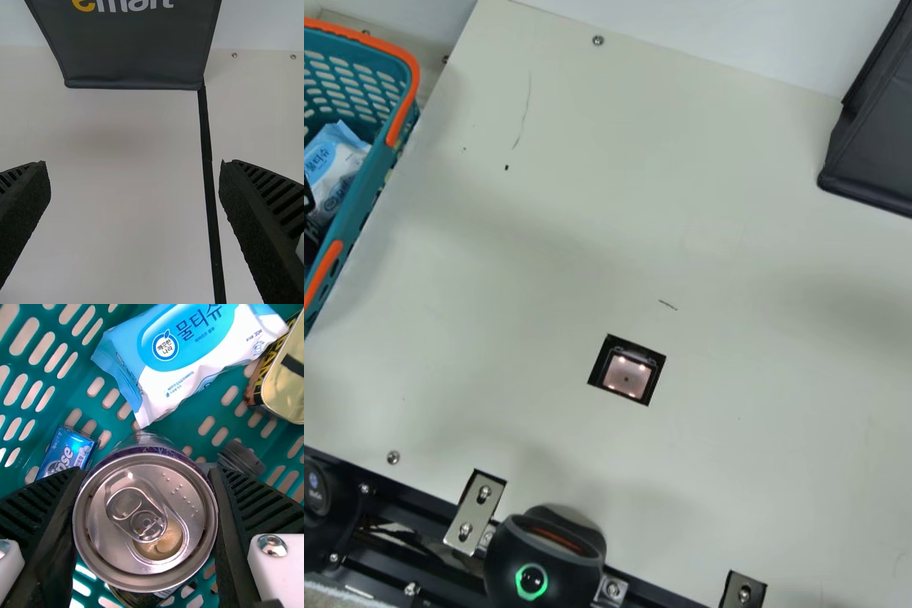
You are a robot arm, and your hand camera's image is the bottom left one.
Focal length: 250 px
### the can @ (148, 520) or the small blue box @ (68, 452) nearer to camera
That's the can.

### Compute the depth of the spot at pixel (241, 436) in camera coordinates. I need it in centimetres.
24.6 cm from the camera.

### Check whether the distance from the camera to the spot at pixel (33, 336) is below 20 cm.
Yes

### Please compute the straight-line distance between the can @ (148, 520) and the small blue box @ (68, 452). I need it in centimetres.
About 15.1 cm, straight-line.

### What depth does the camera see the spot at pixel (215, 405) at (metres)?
I'd say 0.240 m.

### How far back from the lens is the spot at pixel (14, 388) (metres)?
It's roughly 0.172 m from the lens.

